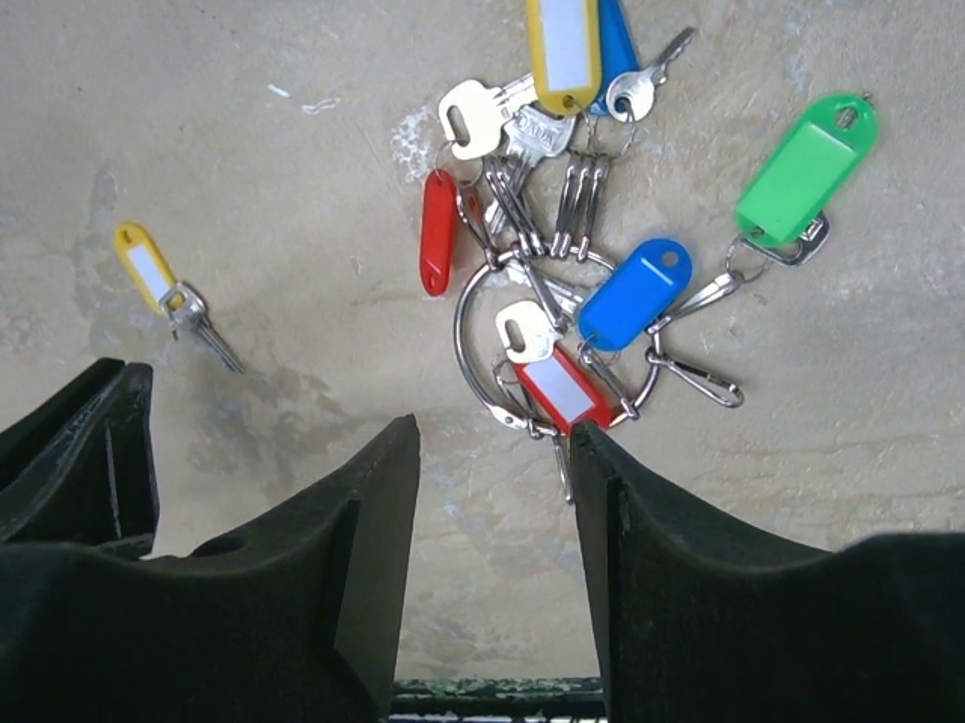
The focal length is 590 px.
Does the silver key at column 186, row 309 lie within pixel columns width / 2 to width?
No.
Would an arrow drawn from the gripper pointing away from the blue tag at column 649, row 282 aim to the left or right?
Left.
Towing the yellow tag at column 564, row 26 and the silver key at column 186, row 309 away from the lens together, is the silver key at column 186, row 309 the trailing one?
No.
Which side of the yellow tag at column 564, row 26 needs a block so the silver key at column 186, row 309 can't slide sideways into it, right or left, from the camera's view?
Left.
If the picture were mirrored top-to-bottom, would the yellow tag at column 564, row 26 then sit nearer the top edge than the silver key at column 186, row 309?
No.
